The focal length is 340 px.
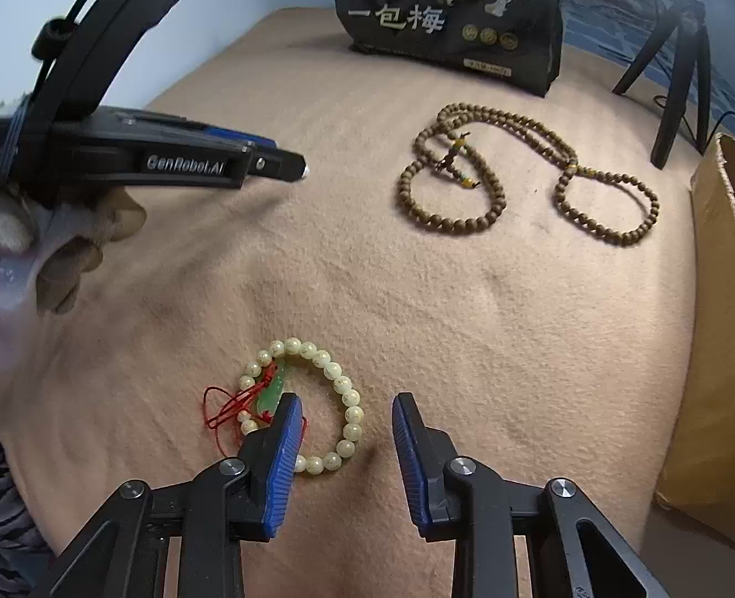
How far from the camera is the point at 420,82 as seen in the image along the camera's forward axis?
0.260m

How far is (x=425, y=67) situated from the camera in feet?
0.910

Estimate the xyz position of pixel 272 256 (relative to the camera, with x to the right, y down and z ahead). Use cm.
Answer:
(-5.3, -2.4, 18.5)

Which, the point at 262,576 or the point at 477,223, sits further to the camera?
the point at 477,223

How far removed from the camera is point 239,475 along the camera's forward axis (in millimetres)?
71

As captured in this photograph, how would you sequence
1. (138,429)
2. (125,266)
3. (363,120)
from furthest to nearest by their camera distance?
(363,120), (125,266), (138,429)

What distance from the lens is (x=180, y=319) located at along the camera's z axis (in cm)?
17.5

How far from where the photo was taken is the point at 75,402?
0.159 metres

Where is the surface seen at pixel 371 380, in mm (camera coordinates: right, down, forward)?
(2, 35, 144)

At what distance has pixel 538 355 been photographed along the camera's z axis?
0.138 metres

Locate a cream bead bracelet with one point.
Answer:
[340,383]

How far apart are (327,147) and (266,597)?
271 millimetres

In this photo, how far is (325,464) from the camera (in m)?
0.127

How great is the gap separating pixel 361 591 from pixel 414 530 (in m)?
0.036

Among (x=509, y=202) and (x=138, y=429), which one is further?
(x=509, y=202)

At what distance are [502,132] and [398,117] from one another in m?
0.079

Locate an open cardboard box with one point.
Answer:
[712,334]

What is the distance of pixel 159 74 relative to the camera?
1.152ft

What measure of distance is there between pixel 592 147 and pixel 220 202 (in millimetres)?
282
